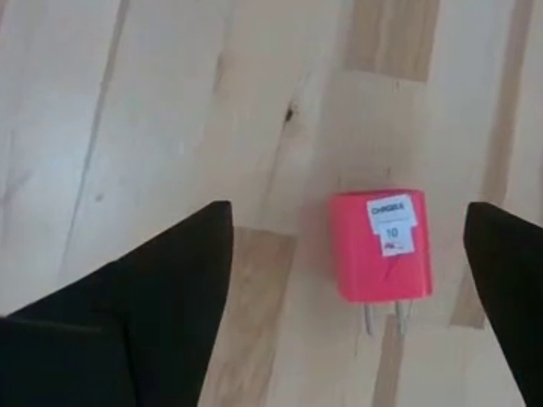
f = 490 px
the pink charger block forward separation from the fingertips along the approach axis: 5.1 cm
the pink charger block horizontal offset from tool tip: 1.6 cm right
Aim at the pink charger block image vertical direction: Down
